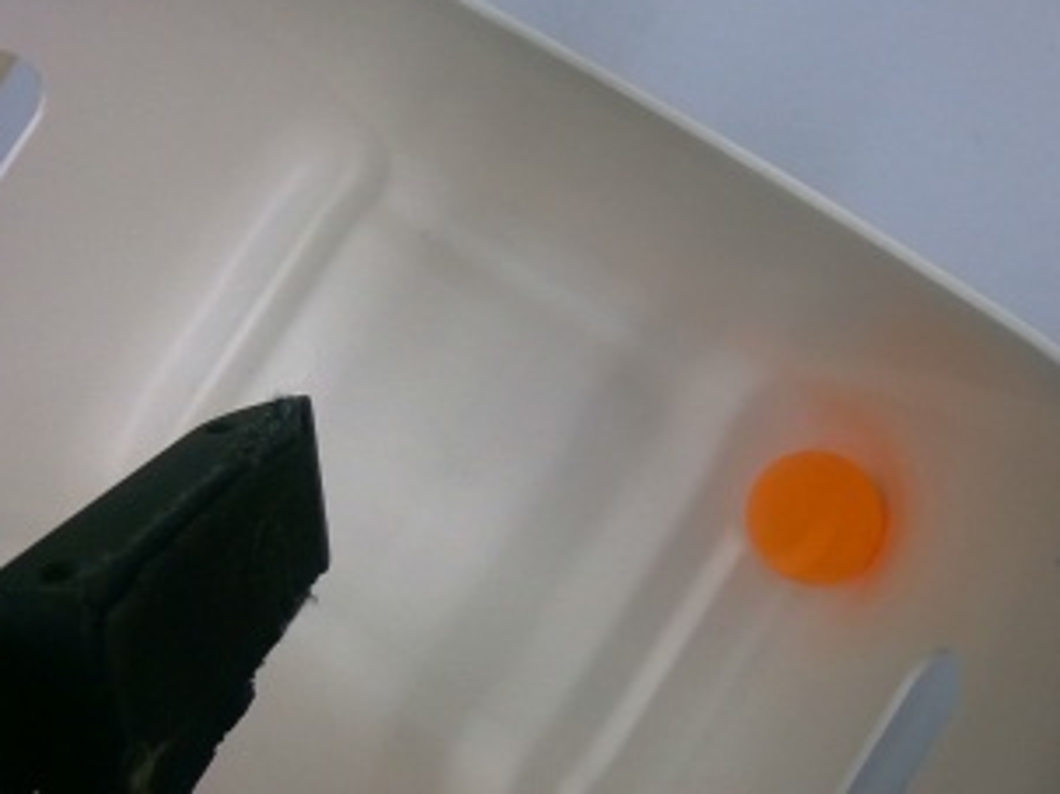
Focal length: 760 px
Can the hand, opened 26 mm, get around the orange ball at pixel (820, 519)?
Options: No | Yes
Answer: No
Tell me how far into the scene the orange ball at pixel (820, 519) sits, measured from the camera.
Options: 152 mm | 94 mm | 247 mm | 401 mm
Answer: 247 mm
